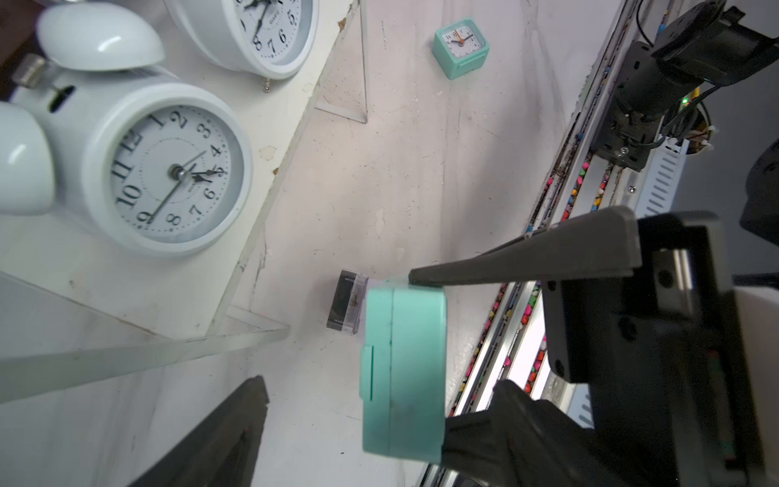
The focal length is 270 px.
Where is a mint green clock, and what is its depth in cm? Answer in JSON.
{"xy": [404, 370], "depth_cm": 10.0}
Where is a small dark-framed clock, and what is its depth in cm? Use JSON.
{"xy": [347, 304], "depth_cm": 27.5}
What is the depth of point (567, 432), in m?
0.07
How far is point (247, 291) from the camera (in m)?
0.33
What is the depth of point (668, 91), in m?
0.34
